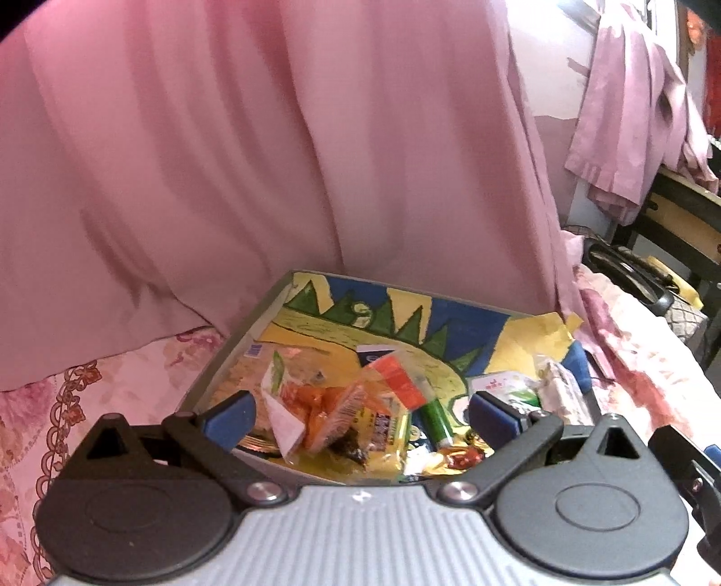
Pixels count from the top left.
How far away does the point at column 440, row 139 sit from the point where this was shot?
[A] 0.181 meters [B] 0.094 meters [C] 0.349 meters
C
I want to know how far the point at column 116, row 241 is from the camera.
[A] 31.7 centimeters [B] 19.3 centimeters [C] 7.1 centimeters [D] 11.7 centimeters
A
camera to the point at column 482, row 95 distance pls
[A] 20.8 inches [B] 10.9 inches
B
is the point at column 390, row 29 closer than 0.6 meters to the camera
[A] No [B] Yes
B
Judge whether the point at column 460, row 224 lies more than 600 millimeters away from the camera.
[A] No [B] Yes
A
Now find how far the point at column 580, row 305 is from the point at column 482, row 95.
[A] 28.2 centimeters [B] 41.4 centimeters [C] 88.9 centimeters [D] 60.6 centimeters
A
